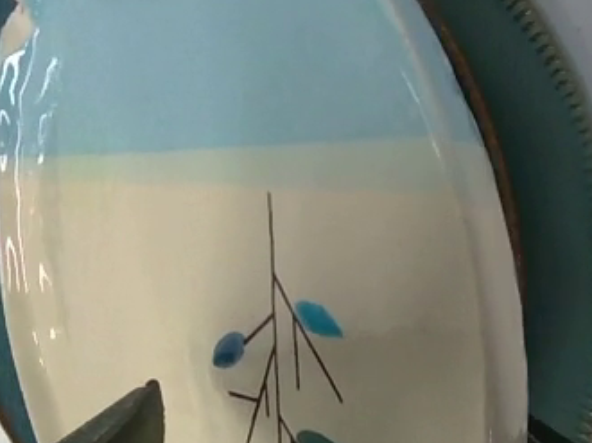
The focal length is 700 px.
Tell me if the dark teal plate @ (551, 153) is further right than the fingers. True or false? True
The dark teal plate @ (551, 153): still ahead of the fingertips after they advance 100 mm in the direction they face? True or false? False
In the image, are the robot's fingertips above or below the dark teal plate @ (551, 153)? Below
